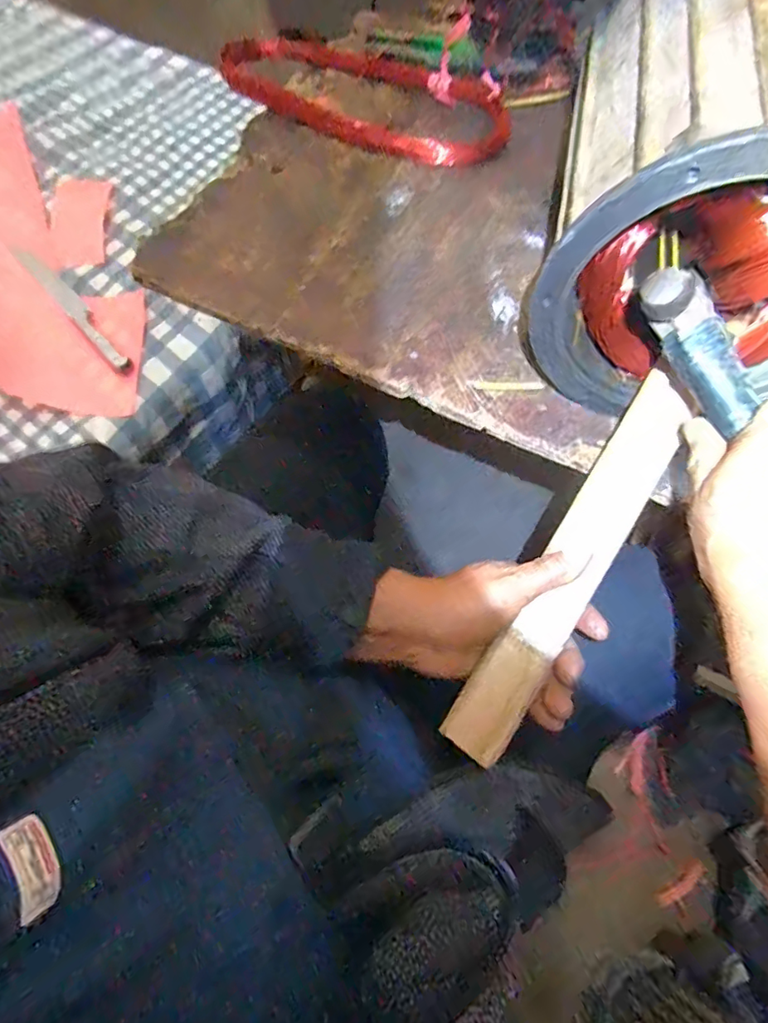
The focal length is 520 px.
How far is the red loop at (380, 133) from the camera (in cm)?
56.6
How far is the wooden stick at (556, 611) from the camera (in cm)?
37.0
